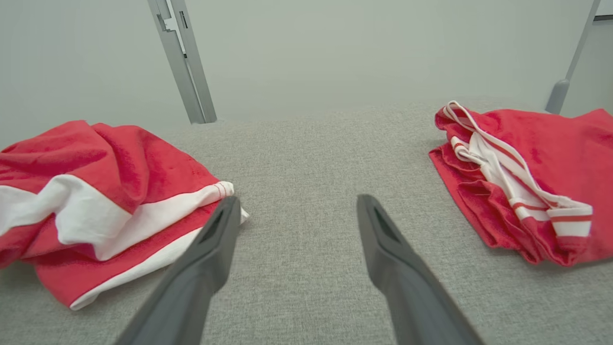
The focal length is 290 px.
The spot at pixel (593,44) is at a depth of 81.2 centimetres.
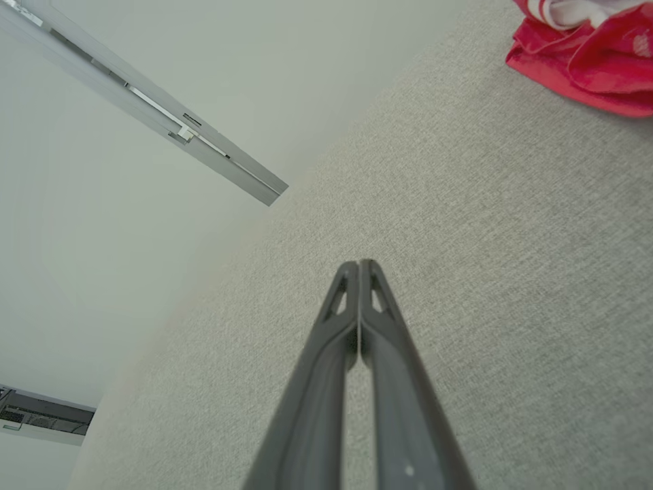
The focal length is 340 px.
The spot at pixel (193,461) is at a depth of 26.2 centimetres.
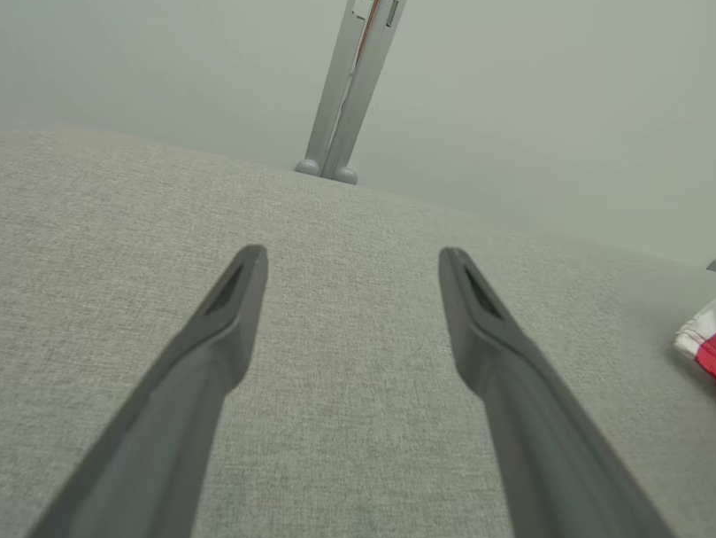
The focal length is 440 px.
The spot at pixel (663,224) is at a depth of 91.5 centimetres.
